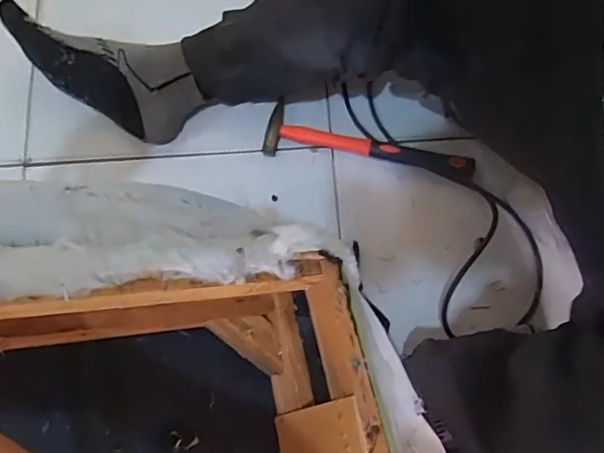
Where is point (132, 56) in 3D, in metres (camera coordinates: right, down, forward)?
(-0.203, -0.203, 0.649)

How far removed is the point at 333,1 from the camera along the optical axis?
0.592 meters

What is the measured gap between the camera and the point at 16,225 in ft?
1.250

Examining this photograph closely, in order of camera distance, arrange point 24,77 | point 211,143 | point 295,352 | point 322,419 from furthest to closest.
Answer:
point 24,77 > point 211,143 > point 295,352 > point 322,419

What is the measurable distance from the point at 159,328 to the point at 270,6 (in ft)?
1.247

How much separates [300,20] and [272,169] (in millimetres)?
185

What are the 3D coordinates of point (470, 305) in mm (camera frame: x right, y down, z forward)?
(203, 95, 657)

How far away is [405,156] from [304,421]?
1.132 feet

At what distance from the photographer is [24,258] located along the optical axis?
36.1cm

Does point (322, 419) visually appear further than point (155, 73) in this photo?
No

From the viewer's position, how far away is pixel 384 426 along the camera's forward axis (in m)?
0.476

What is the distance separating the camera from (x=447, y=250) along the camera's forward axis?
668mm

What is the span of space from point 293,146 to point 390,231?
166mm

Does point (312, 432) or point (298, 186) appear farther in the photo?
point (298, 186)

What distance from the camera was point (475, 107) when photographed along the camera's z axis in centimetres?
57.9

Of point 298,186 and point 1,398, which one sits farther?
point 298,186

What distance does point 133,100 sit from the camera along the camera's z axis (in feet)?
2.162

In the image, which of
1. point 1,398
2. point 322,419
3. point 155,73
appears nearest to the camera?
point 1,398

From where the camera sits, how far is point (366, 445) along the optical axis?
456 millimetres

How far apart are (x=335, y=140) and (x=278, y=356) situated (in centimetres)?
28.8

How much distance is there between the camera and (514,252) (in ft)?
2.215

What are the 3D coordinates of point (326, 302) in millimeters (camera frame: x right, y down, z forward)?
(22, 70, 502)

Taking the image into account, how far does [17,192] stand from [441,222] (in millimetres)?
474
